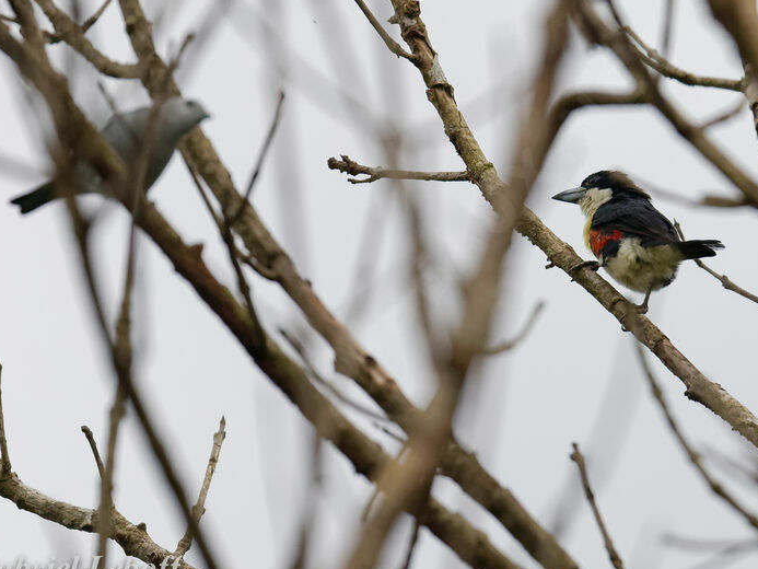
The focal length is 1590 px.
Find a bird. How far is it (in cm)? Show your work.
Pixel: (129, 148)
Edges: (20, 210), (201, 105)
Span in pixels = sqrt((201 - 20)**2 + (210 - 105)**2) = 209 px
Actual span ~ 15.8 cm
Distance = focal length * actual span / span in pixels = 1590 * 15.8 / 209 = 120.2 cm
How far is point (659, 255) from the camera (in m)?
1.722
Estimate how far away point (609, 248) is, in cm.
177.9
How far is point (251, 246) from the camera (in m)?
0.904
